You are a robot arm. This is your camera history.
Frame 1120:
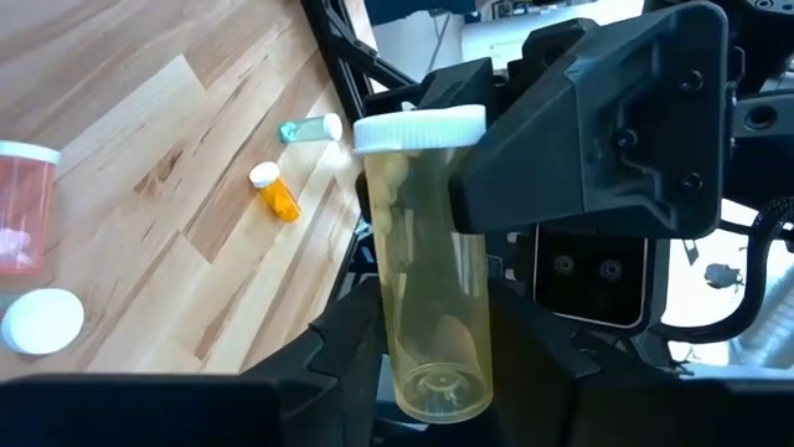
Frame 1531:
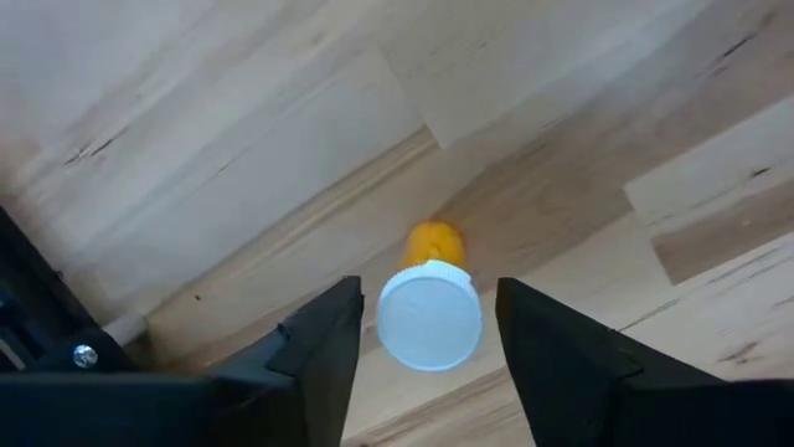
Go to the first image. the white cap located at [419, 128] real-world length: 27 mm
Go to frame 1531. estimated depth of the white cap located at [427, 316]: 94 mm
